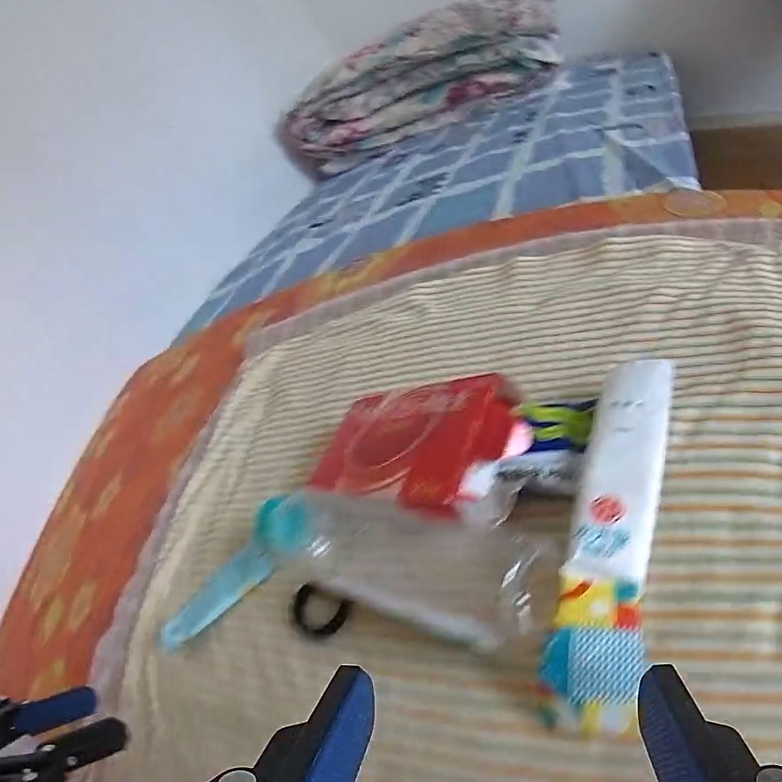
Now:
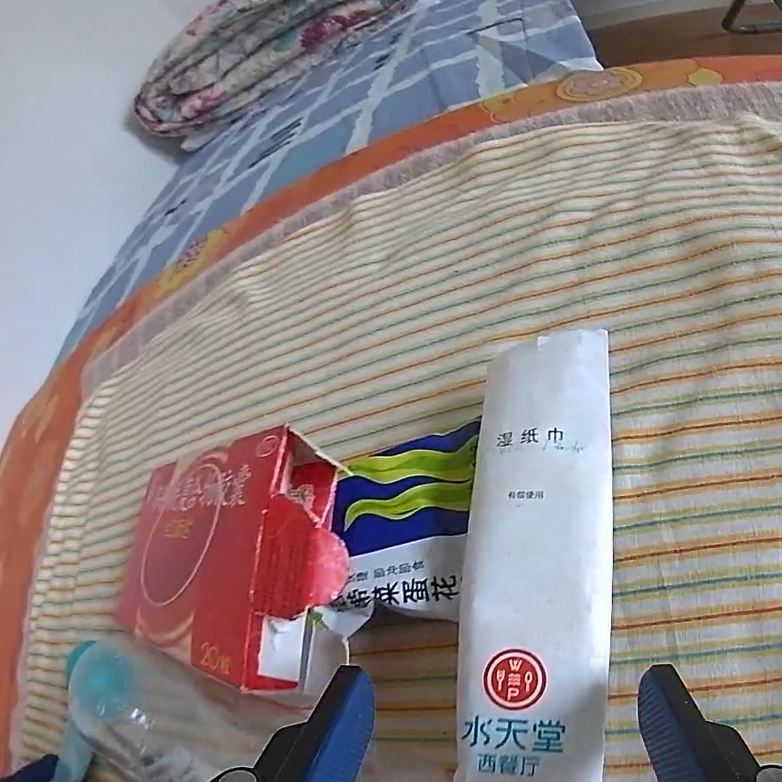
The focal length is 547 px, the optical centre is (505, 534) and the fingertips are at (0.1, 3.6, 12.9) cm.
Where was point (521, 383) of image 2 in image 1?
[624, 380]
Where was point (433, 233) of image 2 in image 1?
[571, 293]
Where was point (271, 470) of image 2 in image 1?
[485, 394]
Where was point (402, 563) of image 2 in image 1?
[546, 460]
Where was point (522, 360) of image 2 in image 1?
[626, 369]
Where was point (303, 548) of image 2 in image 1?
[504, 433]
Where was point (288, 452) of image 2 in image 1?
[498, 387]
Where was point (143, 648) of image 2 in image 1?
[345, 497]
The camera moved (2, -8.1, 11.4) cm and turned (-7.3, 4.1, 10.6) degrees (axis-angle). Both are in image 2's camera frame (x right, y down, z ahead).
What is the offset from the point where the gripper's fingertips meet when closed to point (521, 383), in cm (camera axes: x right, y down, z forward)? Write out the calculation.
Same point in image 1: (624, 380)
Lens distortion: too large to triangulate
Estimated depth ≈ 15.3 cm
Right of the camera = (x - centre x) · depth / focal length = (521 - 505) · 15.3 / 547 = 0.4 cm
Down from the camera = (y - centre y) · depth / focal length = (383 - 534) · 15.3 / 547 = -4.2 cm
From the fingertips = (right, down, depth) - fingertips = (0.4, -4.2, 15.3) - (0.1, 3.6, 12.9) = (0.3, -7.8, 2.4) cm
Is that point where the fingertips would close? no
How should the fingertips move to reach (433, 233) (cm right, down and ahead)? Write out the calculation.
Same point in image 1: (571, 293)
Lens distortion: too large to triangulate
Estimated depth ≈ 23.2 cm
Right of the camera ≈ -3.5 cm
Down from the camera ≈ -14.4 cm
From the fingertips = (right, down, depth) - fingertips = (-3.5, -14.4, 23.2) - (0.1, 3.6, 12.9) = (-3.6, -18.0, 10.3) cm
Is that point where the fingertips would close? no
